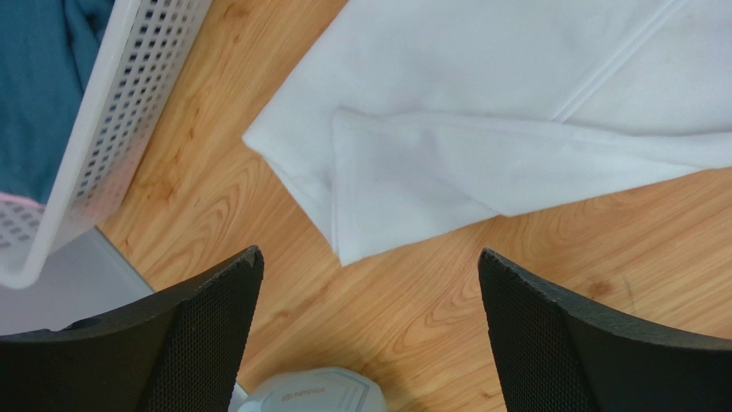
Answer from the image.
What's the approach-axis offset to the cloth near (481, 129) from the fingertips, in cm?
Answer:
13.2 centimeters.
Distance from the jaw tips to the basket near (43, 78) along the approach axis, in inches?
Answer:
7.3 inches.
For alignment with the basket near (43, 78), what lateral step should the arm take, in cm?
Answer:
Left: 26.3 centimeters.
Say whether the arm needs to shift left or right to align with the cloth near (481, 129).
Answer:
Right.
